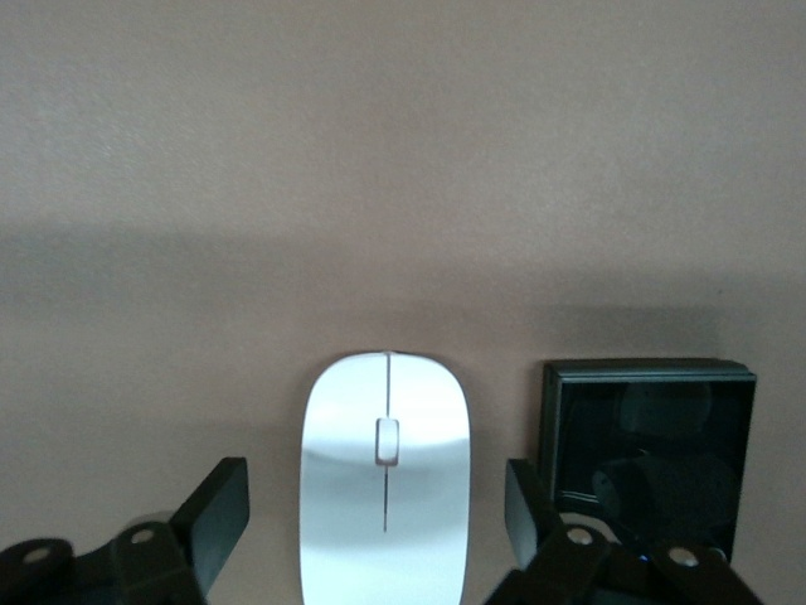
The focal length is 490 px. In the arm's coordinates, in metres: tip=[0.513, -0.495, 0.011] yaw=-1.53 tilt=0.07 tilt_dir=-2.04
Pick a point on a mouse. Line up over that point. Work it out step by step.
Mouse: at (384, 473)
Going straight down, the gripper lands at: (376, 492)
Offset right in the picture ≈ 0.003 m
Offset up in the picture ≈ 0.010 m
Picture right, in the arm's axes = (cos(yaw), sin(yaw)) = (cos(-1.53), sin(-1.53)) = (0.041, -0.999)
Picture up, in the arm's axes = (-sin(yaw), cos(yaw)) = (0.999, 0.041)
Move = offset right · picture right + offset up · picture up = 0.003 · (0.041, -0.999) + 0.010 · (0.999, 0.041) = (0.010, -0.003) m
Goal = tip + move = (0.513, -0.495) + (0.010, -0.003) = (0.523, -0.498) m
Distance to move = √(0.010² + (-0.003)²) = 0.010 m
Lined up already (within 0.02 m)? 0.010 < 0.02, so yes
